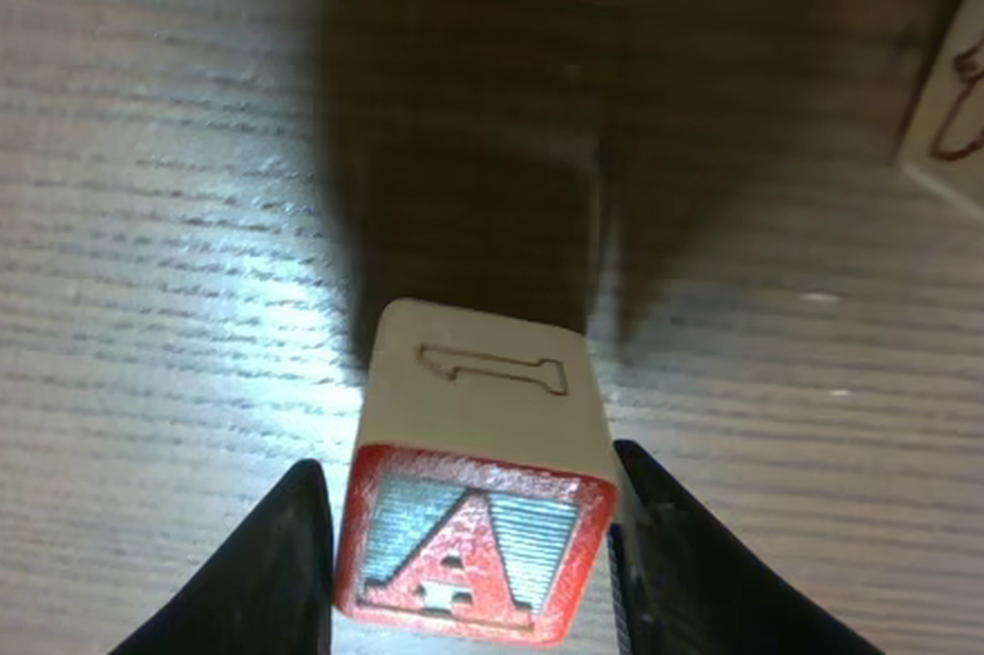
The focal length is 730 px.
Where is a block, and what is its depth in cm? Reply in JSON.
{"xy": [479, 510], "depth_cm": 8.1}
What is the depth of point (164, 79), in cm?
9.1
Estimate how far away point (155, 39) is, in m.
0.09
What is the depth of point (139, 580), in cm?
13.1
